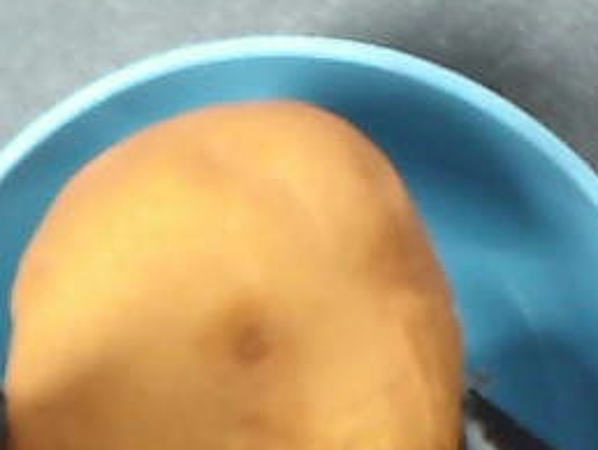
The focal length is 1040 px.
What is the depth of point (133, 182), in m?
0.116
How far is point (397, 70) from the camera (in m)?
0.151
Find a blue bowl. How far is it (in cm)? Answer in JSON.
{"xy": [580, 332], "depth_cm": 17.4}
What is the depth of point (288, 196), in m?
0.114
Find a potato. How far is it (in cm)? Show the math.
Pixel: (235, 367)
Opposite edges: (9, 435), (459, 439)
Apparent size = sqrt((459 - 9)**2 + (439 - 435)**2) = 450 px
Actual size ~ 4.9 cm
Depth = focal length * actual size / apparent size = 1040 * 4.9 / 450 = 11.3 cm
